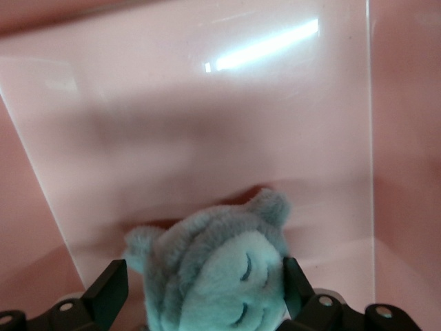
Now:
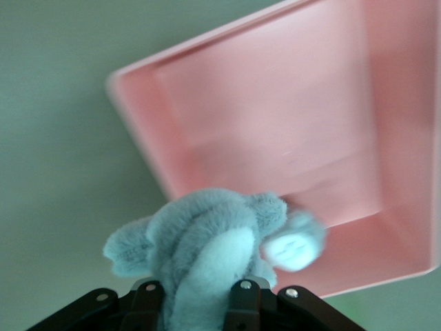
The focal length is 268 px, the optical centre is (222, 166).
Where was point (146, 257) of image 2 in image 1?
moved
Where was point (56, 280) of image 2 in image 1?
out of view
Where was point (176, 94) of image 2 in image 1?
[22, 99]
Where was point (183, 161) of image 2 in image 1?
[6, 223]
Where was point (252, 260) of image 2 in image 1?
moved
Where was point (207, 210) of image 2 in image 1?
moved
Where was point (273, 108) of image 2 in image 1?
[196, 154]
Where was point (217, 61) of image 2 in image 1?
[96, 49]
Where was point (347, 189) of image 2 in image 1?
hidden
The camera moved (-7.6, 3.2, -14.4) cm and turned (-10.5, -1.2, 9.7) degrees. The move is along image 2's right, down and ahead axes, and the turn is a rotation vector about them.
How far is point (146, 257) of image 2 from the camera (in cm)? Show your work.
In image 1: it moved, so can't triangulate
Depth ≈ 14.6 cm
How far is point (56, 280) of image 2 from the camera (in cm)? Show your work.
In image 1: out of view, so can't triangulate
Depth ≈ 44.8 cm
